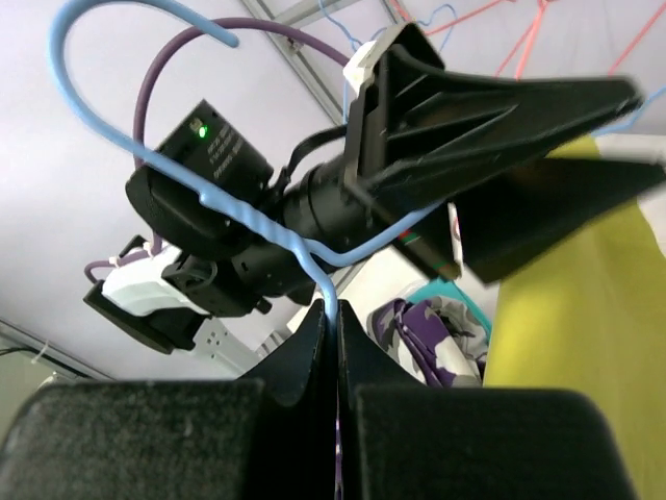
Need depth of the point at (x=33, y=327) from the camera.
724 millimetres

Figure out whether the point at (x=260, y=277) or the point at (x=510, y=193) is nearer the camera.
The point at (x=510, y=193)

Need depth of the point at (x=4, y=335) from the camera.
684 millimetres

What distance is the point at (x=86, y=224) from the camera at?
715 millimetres

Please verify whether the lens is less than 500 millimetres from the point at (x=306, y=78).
No

